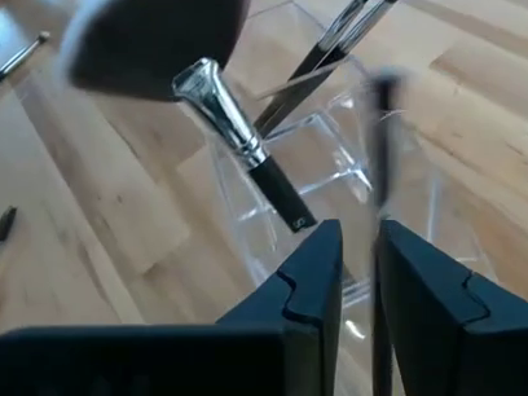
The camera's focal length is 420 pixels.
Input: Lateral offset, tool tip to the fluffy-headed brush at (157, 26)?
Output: 7 centimetres left.
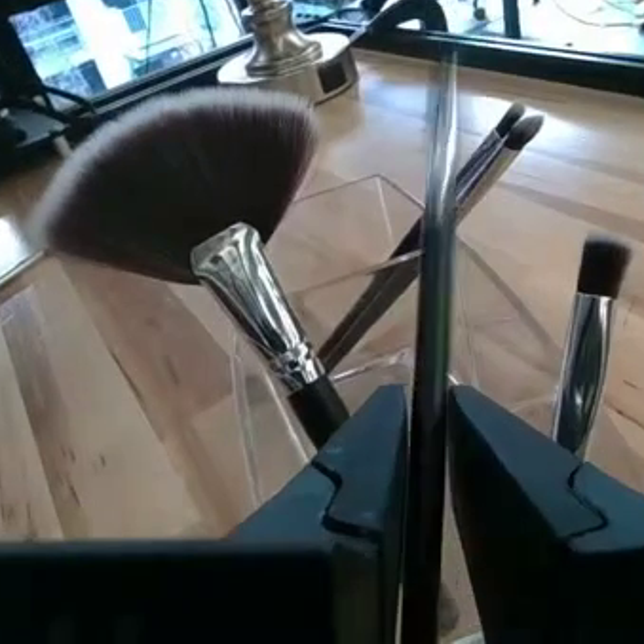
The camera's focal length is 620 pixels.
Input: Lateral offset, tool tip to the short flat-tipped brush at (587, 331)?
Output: 3 centimetres right.
